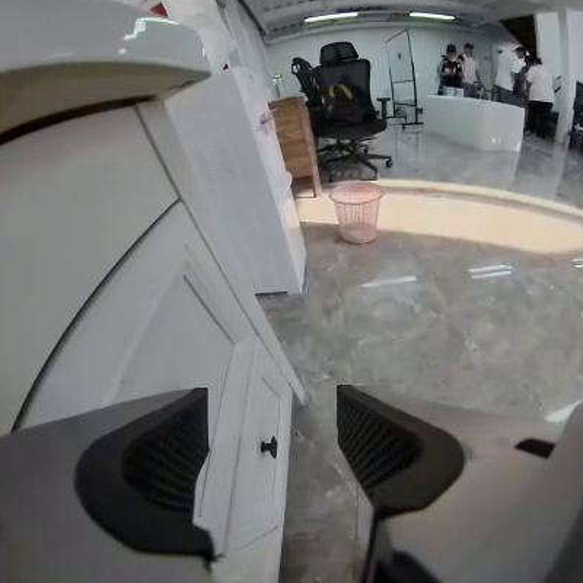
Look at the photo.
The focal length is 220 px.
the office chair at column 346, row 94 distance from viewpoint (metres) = 1.519
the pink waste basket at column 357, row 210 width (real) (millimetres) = 208
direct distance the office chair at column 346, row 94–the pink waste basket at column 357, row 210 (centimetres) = 144.1
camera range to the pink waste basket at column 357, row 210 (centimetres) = 98.0
